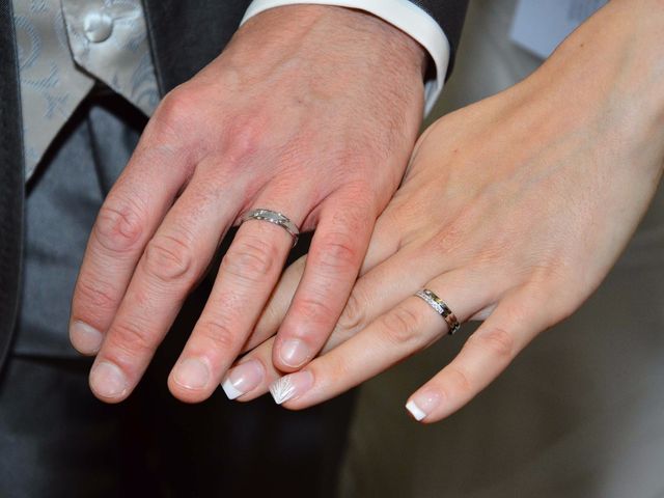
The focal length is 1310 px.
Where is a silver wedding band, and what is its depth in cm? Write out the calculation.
Pixel: (273, 220)
Opposite edges: (247, 212), (299, 230)
Size in the image = √((299 - 247)² + (230 - 212)²) = 55 px
Actual size ≈ 2.1 cm
Distance = focal length × actual size / size in the image = 1310 × 2.1 / 55 = 50.0 cm
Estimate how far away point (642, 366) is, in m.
0.64
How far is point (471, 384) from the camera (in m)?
0.49
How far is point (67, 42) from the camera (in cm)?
57.0
